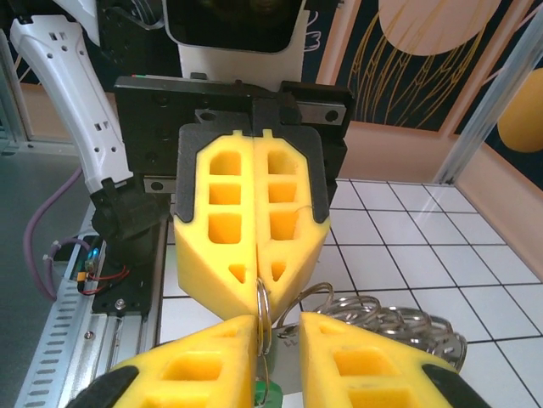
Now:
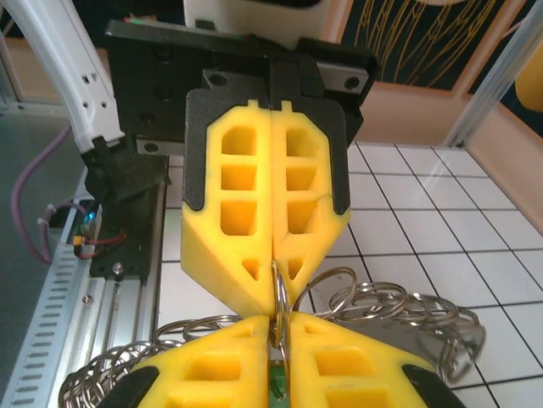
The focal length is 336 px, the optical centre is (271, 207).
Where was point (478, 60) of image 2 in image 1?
[462, 104]
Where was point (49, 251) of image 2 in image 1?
[54, 287]
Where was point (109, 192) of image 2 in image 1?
[116, 230]
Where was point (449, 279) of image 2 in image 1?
[442, 314]
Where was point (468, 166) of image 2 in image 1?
[458, 202]
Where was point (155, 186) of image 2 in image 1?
[158, 224]
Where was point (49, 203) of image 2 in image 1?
[55, 240]
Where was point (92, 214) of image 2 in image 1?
[95, 250]
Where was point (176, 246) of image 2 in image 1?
[175, 281]
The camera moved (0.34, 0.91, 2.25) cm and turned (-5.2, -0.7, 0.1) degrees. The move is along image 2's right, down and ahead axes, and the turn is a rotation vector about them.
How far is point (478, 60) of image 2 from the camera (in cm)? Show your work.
In image 1: (462, 104)
Lens distortion: small
With the camera's turn undone = (462, 104) rotated by (5.2, 0.7, -0.1) degrees = (474, 68)
Parallax in y = 68 − 60 = 8 px, too small to triangulate
Depth by eye ≈ 73.8 cm
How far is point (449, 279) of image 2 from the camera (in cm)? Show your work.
In image 1: (442, 314)
Lens distortion: small
With the camera's turn undone = (442, 314) rotated by (5.2, 0.7, -0.1) degrees = (443, 282)
Parallax in x = 443 − 449 = -6 px, too small to triangulate
Depth by eye ≈ 52.5 cm
